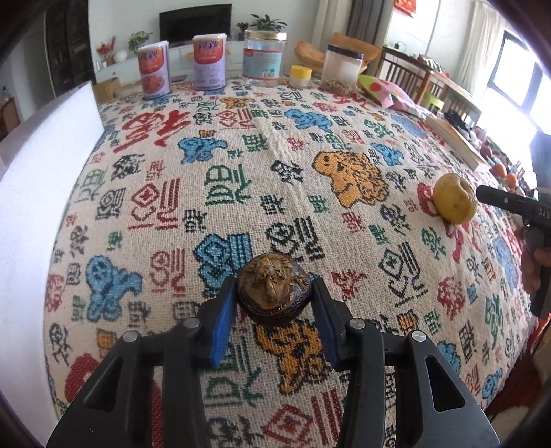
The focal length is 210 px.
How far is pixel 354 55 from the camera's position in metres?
0.318

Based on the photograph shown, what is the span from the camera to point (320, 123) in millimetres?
293

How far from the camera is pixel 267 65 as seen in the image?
0.332 meters

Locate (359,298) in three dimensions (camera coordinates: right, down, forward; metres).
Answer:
(0.064, 0.053, 0.144)

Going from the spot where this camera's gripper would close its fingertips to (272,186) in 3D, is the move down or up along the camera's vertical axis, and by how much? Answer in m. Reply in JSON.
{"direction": "up", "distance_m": 0.074}

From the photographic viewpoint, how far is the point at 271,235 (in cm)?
16.9

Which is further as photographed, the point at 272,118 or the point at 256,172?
the point at 272,118

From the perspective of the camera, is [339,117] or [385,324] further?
[339,117]

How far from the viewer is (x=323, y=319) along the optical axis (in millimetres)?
84

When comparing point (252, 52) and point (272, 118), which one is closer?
point (272, 118)

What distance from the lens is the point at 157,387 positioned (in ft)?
0.295

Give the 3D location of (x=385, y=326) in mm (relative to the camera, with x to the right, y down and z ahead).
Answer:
(85, 74, 131)

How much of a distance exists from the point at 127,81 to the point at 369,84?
2810 mm

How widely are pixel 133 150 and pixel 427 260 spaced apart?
0.364 m

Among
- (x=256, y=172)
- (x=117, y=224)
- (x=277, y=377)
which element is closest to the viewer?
(x=277, y=377)

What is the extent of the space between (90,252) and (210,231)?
4.64 inches

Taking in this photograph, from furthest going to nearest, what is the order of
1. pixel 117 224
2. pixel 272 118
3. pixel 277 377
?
pixel 272 118 > pixel 117 224 > pixel 277 377

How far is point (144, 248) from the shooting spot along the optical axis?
0.148 m

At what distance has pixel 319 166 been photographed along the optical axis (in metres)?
0.225

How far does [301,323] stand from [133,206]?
0.178 m

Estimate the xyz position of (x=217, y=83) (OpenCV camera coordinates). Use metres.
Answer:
(-0.108, -0.281, 0.334)

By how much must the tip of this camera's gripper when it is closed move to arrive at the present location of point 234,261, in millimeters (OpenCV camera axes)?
(-28, -10, 22)

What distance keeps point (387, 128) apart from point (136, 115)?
462 mm

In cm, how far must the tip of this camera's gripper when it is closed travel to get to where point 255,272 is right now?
3.1

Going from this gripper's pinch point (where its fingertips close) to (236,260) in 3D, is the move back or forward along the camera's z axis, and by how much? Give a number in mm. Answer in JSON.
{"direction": "forward", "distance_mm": 23}

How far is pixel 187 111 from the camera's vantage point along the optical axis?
285 millimetres

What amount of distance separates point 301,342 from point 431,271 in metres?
0.145
